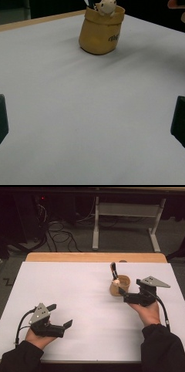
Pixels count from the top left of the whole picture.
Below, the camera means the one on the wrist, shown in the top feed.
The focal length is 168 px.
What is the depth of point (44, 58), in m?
0.309
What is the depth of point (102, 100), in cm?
23.3
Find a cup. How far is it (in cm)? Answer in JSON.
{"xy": [101, 32], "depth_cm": 30.4}
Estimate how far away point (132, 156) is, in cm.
17.2
